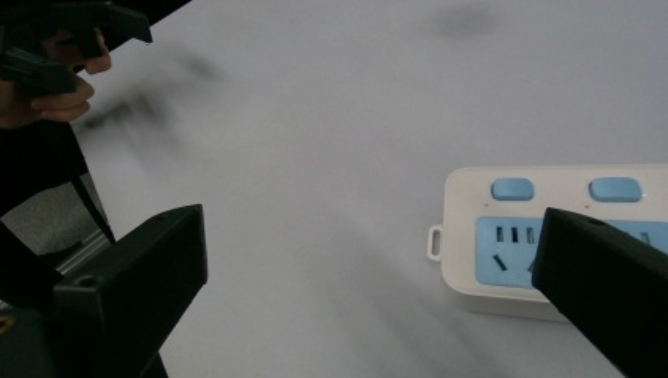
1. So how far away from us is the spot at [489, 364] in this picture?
The spot at [489, 364] appears at a camera distance of 15.6 centimetres.
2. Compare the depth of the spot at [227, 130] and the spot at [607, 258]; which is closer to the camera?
Comparing the spot at [227, 130] and the spot at [607, 258], the smaller distance from the camera belongs to the spot at [607, 258].
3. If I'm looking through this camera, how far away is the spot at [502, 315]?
From the viewpoint of this photo, the spot at [502, 315] is 16.6 centimetres away.
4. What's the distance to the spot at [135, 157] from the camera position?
The spot at [135, 157] is at a depth of 33.9 centimetres.
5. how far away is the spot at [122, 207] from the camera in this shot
The depth of the spot at [122, 207] is 30.1 centimetres.
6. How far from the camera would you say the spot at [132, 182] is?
Relative to the camera, the spot at [132, 182] sits at a depth of 31.7 centimetres.
